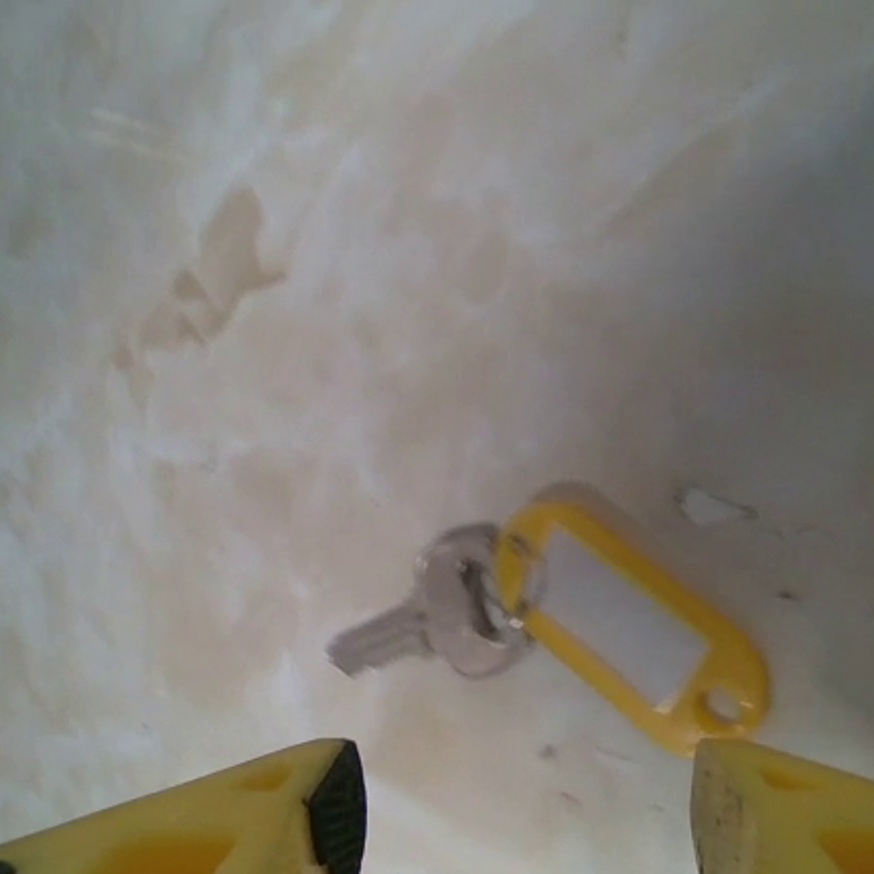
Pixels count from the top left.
- If you cut the picture in two and binned the half without the yellow plastic tag at (x=627, y=623), which half, right or left, did you bin?
= left
- Looking at this photo directly, which side of the picture is the yellow plastic tag at (x=627, y=623) on, left or right?
= right
